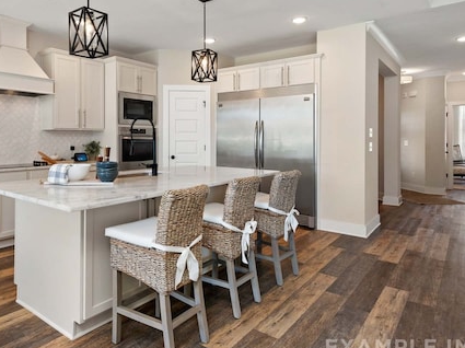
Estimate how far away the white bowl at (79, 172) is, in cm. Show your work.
Edge pixels: (68, 172), (89, 172)
Real size: about 14.8 cm
Size in the image = 89 - 68 = 21 px
Focal length: about 340 px
Distance from the camera = focal length * real size / size in the image = 340 * 14.8 / 21 = 239.6 cm
